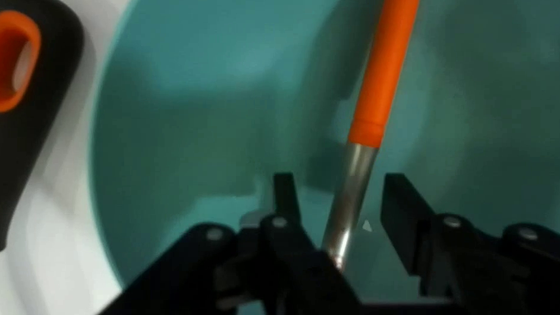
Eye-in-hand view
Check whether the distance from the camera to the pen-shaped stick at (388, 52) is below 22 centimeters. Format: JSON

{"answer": true}

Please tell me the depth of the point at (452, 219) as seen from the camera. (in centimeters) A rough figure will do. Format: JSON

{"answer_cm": 13}

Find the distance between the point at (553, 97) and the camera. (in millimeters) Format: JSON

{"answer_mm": 161}

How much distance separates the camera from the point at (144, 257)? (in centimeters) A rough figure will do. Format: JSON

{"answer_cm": 13}

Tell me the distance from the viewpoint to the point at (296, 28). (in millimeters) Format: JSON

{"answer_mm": 155}

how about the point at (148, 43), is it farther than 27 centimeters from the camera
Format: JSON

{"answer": false}

